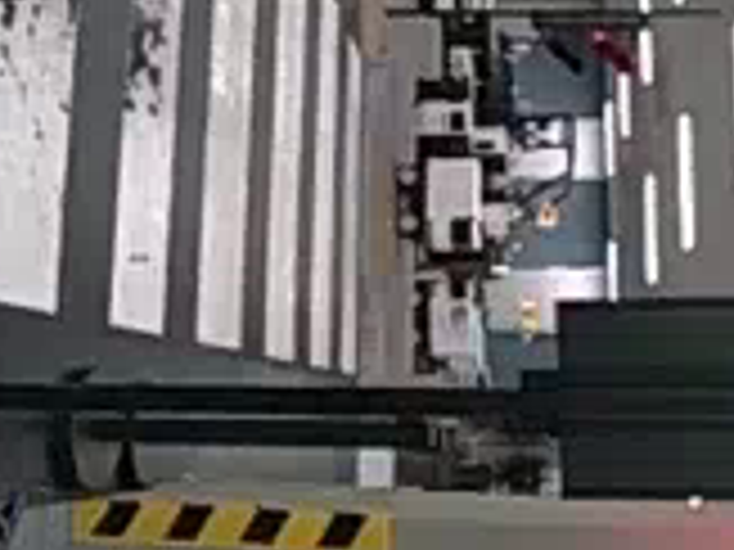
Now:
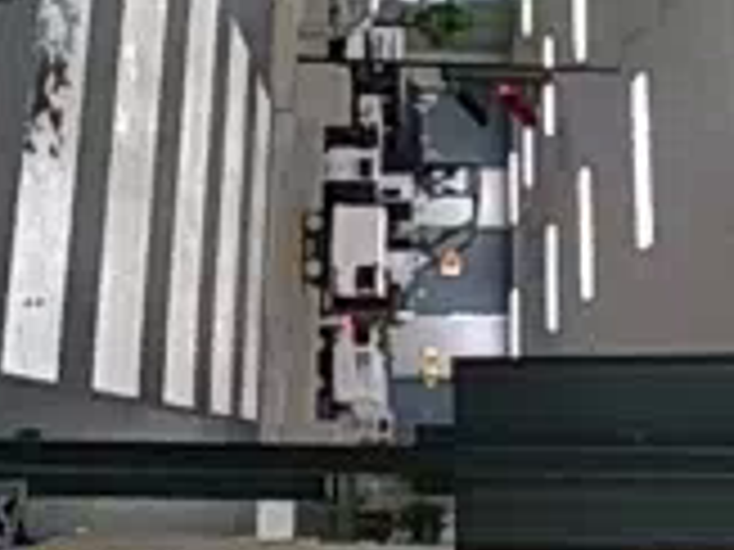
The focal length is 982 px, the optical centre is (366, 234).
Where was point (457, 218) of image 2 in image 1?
[552, 170]
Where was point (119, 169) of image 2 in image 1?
[216, 126]
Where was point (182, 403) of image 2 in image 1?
[282, 356]
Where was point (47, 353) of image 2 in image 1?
[152, 307]
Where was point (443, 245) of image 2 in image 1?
[538, 198]
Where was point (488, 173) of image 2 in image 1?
[583, 124]
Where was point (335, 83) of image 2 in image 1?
[426, 35]
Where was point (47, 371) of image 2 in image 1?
[153, 324]
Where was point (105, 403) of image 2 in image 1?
[209, 355]
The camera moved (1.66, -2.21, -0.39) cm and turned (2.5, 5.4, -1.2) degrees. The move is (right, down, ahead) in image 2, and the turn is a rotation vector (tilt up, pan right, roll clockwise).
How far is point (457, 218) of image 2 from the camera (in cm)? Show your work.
In image 1: (552, 170)
Lens distortion: small
Corrected for the turn = (552, 170) rotated by (-2.5, -5.4, 1.2) degrees = (458, 216)
Disparity in y = 216 - 218 = -2 px, too small to triangulate
Estimated depth ≈ 1069.3 cm
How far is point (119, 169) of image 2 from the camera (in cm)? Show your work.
In image 1: (216, 126)
Lens distortion: small
Corrected for the turn = (216, 126) rotated by (-2.5, -5.4, 1.2) degrees = (122, 163)
Disparity in y = 163 - 169 = -6 px, too small to triangulate
Estimated depth ≈ 353.9 cm
